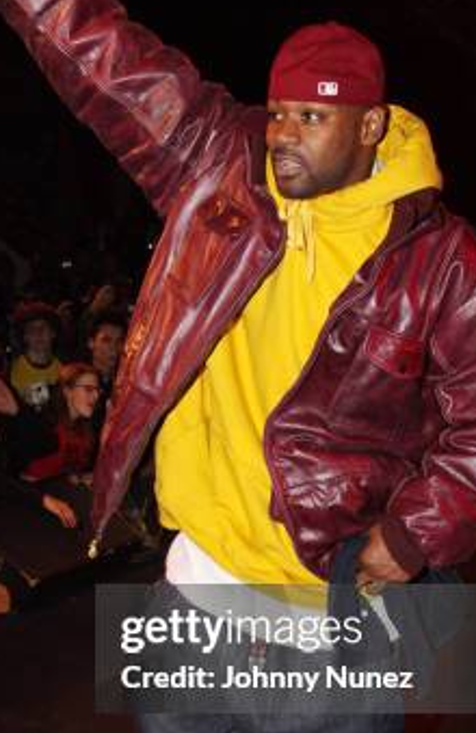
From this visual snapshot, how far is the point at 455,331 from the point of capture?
221 cm

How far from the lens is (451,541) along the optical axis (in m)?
2.16

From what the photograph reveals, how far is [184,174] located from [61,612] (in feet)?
10.5

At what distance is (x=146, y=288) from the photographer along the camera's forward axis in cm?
246

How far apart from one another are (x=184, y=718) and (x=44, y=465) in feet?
12.1

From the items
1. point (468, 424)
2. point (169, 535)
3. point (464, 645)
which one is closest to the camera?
point (468, 424)

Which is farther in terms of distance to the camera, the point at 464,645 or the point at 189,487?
the point at 464,645

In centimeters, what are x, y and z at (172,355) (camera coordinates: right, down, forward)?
(-13, -2, 231)

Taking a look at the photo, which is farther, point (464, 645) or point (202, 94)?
point (464, 645)

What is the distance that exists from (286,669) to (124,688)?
213 centimetres

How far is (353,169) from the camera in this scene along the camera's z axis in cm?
226

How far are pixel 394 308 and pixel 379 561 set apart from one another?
0.49 metres

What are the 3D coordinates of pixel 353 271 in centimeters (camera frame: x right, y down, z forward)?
(23, -19, 226)

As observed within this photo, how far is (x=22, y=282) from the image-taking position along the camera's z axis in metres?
9.69

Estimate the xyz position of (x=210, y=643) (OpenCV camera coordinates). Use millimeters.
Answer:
(-58, 596, 2428)

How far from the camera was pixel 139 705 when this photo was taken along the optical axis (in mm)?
2476

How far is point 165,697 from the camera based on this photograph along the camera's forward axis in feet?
8.03

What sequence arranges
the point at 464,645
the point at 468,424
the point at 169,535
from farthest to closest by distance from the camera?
the point at 169,535 > the point at 464,645 > the point at 468,424

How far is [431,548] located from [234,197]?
81cm

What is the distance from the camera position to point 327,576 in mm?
2314

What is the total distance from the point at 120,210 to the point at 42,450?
31.1 feet

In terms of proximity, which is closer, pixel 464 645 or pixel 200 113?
pixel 200 113

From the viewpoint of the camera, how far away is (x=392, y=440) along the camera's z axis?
2.31 meters
